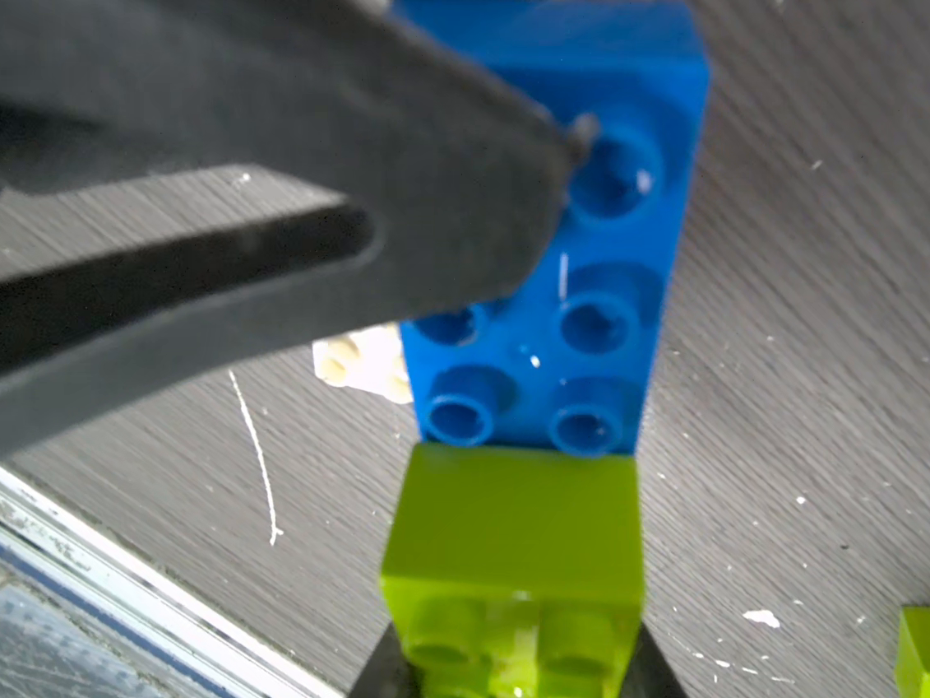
Query: The lime-green brick near (517, 538): lateral and vertical shift needed to align the TCP, in mm?
Result: left: 8, then up: 32
